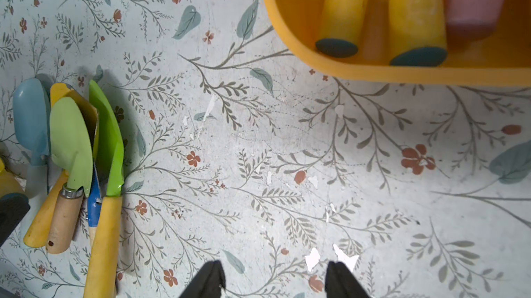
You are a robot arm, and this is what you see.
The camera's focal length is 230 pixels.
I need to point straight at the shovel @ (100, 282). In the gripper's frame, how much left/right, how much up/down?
left: 0.172 meters and down: 0.129 meters
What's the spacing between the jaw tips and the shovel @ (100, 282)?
0.230 meters
